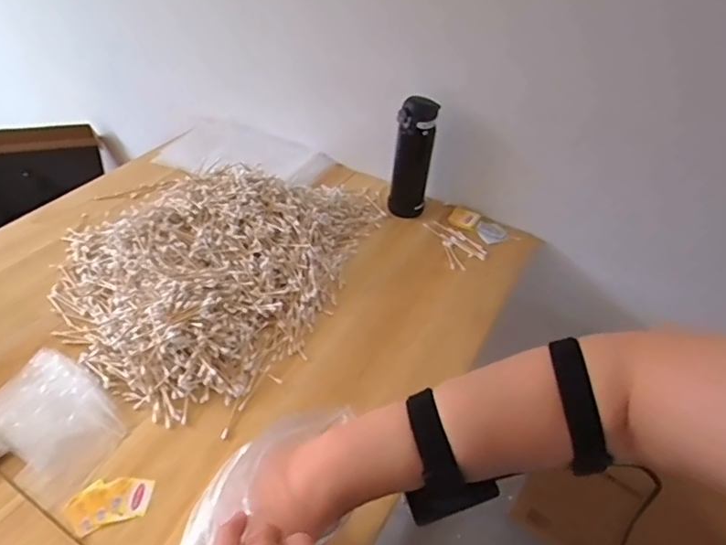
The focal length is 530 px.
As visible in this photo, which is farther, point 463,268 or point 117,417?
point 463,268

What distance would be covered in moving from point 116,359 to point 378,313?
36.9 cm

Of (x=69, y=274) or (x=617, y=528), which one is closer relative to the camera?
(x=69, y=274)

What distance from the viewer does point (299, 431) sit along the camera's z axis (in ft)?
1.448

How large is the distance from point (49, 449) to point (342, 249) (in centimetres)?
48.9

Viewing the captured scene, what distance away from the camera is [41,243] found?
2.802 ft

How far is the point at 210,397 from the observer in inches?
25.94

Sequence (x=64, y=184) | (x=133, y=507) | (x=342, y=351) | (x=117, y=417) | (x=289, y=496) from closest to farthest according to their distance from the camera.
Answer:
(x=289, y=496)
(x=133, y=507)
(x=117, y=417)
(x=342, y=351)
(x=64, y=184)

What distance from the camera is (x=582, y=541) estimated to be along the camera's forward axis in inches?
40.48

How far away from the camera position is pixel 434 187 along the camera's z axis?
0.986 meters

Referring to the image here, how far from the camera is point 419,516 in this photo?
0.413 m

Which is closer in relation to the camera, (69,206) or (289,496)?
(289,496)

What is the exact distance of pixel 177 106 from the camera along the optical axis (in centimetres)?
162.1

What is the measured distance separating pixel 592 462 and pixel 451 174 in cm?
62.2

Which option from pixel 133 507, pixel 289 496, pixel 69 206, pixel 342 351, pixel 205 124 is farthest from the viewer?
pixel 205 124

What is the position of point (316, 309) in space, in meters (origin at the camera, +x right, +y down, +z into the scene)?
(-0.069, 0.054, 0.784)

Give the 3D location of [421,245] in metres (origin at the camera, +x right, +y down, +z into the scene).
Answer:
(0.099, -0.047, 0.925)

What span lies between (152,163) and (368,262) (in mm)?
499

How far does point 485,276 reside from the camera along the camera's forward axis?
863 millimetres

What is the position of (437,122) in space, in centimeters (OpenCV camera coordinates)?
(12.1, -24.6, 87.6)

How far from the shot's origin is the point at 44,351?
2.235 feet

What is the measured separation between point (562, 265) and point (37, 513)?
79.1cm

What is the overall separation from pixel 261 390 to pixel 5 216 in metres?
1.224
